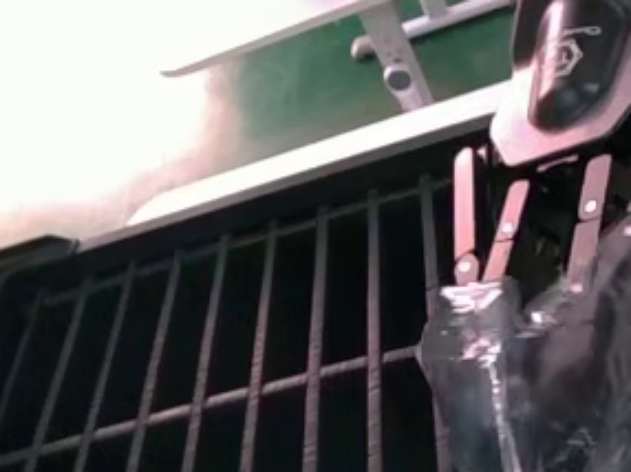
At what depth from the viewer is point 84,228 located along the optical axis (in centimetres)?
248.1

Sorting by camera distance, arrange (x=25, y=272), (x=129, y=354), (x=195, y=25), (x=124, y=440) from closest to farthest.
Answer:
1. (x=124, y=440)
2. (x=129, y=354)
3. (x=25, y=272)
4. (x=195, y=25)

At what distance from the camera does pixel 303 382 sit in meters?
0.53

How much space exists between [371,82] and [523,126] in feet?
7.14

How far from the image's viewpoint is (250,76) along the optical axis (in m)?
2.71

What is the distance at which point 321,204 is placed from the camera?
63.8 cm

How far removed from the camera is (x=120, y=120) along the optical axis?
284.1 centimetres

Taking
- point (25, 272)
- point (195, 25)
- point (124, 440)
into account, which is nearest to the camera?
point (124, 440)

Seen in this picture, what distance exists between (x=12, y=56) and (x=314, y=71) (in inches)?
59.34

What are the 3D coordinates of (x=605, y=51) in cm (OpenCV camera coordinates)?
(9.8, -6.2, 28.1)

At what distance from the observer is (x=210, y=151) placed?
8.203 ft

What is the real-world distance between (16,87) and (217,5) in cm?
226.6

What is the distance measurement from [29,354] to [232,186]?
0.26 meters

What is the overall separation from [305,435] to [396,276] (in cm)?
12.8

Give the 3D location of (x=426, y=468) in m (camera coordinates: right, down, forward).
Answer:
(0.062, 0.130, 0.482)

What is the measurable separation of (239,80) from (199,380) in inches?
87.84

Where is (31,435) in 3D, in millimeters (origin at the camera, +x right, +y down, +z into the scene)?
(-188, 135, 622)

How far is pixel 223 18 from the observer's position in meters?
1.23

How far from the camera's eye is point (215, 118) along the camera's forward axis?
8.609 feet

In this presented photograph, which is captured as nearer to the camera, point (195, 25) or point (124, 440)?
point (124, 440)

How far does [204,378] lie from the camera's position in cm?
56.5
